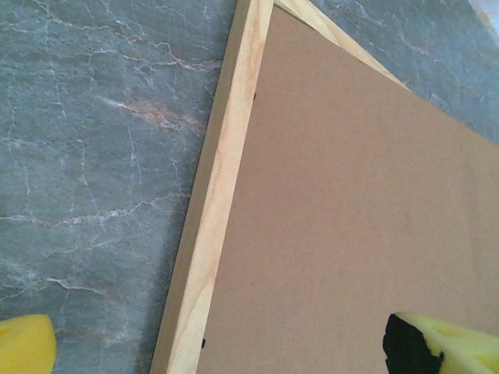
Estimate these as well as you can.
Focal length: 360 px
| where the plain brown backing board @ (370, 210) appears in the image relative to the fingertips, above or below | Above. |
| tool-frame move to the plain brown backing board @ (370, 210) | Right by 0.103 m, down by 0.040 m, forward by 0.147 m. |
